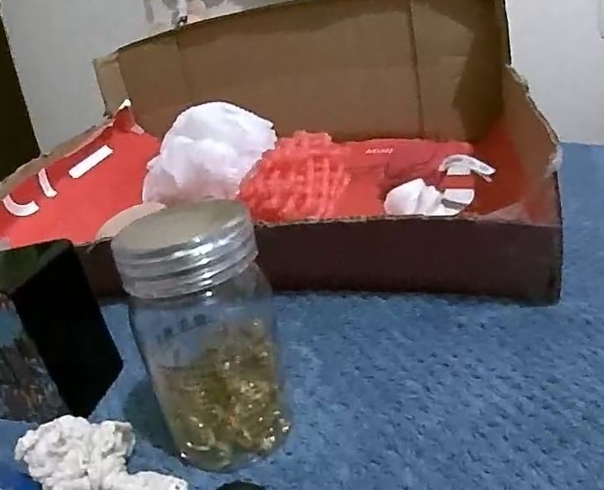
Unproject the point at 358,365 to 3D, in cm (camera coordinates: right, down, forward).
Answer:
(2.1, 4.5, 19.0)

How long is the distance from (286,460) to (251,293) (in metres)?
0.055

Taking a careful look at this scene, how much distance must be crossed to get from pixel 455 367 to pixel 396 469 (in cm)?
5.2

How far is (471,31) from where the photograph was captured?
390 mm

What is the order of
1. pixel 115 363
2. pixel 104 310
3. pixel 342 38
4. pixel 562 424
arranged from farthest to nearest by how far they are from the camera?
pixel 342 38
pixel 104 310
pixel 115 363
pixel 562 424

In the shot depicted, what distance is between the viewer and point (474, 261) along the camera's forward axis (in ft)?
0.673

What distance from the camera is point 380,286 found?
227 millimetres

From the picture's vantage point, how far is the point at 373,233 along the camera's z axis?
20.8 cm

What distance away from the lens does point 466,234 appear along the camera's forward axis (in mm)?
198

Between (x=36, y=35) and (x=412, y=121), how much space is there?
1.536 m

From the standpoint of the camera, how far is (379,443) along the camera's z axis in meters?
0.154

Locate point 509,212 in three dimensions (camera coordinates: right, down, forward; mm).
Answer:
(79, -16, 190)

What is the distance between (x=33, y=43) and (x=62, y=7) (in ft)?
0.568

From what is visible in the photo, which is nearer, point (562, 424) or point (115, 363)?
point (562, 424)

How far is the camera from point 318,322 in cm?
21.8

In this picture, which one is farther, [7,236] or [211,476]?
[7,236]

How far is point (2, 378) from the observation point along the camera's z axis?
18.6 cm

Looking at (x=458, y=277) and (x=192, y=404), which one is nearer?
(x=192, y=404)

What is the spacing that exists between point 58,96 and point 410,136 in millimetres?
1492

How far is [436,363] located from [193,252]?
10.3 cm

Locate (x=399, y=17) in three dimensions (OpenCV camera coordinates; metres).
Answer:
(0.077, -0.197, 0.402)

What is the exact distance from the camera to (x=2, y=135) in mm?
1491

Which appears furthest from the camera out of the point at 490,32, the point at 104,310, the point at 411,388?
the point at 490,32
